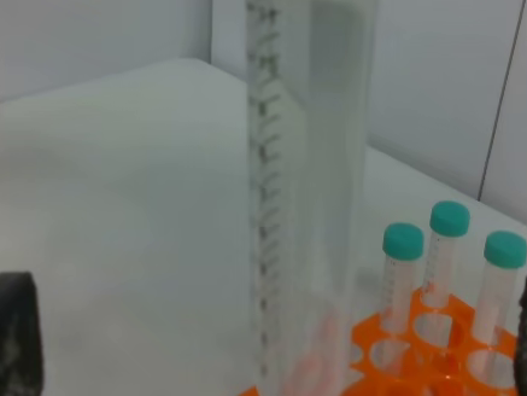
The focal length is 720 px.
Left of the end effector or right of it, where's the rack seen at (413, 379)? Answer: right
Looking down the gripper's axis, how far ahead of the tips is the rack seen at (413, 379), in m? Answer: 0.209 metres
